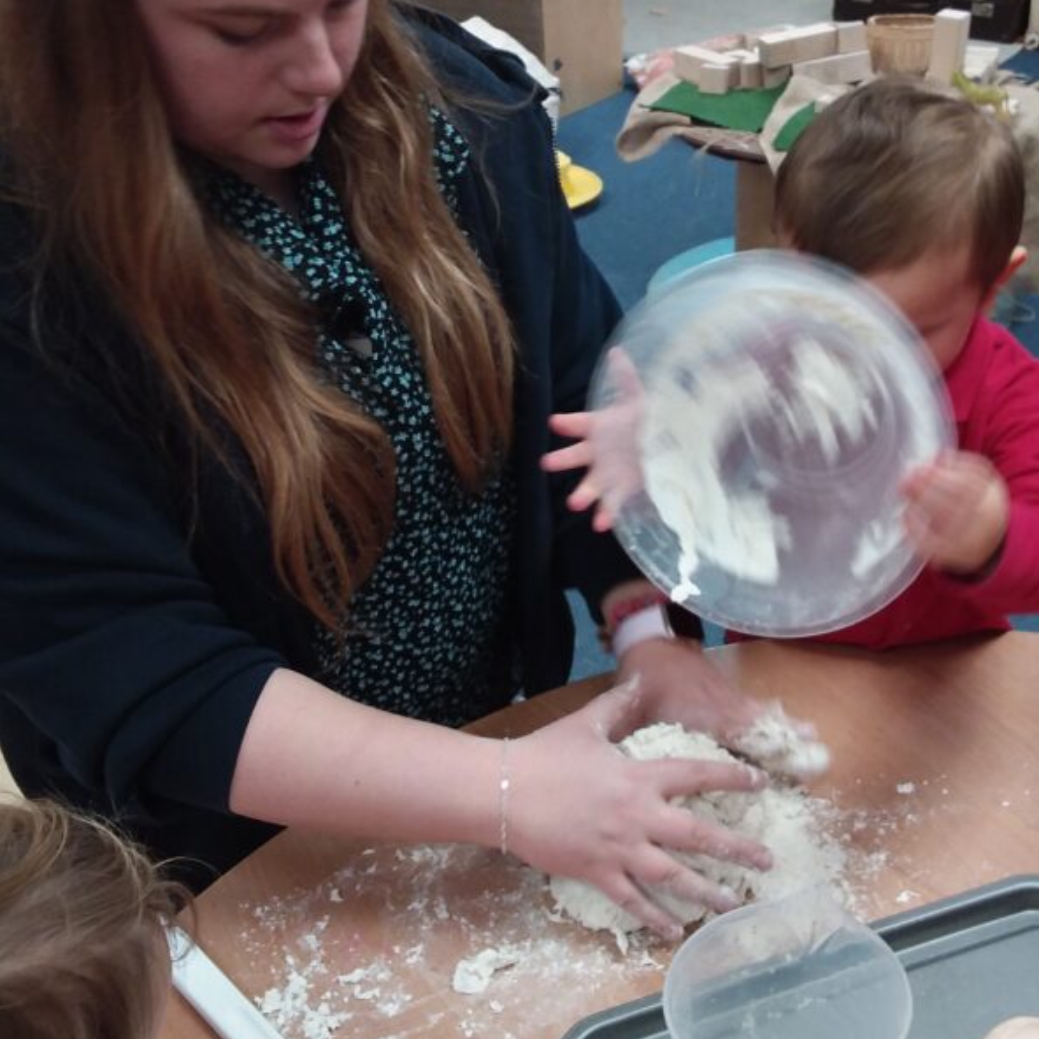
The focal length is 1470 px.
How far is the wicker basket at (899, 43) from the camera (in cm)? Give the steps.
Edge pixels: (865, 40), (933, 40)
Physical size ≈ 12.3 cm
Size in the image = 933 - 865 = 68 px
Distance = focal length * physical size / size in the image = 1470 * 12.3 / 68 = 265.9 cm
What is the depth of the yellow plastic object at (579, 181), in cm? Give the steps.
Edge pixels: (562, 150), (577, 212)
Physical size ≈ 15.0 cm
Size in the image = sqrt((577 - 562)^2 + (212 - 150)^2) = 64 px
Distance = focal length * physical size / size in the image = 1470 * 15.0 / 64 = 344.5 cm
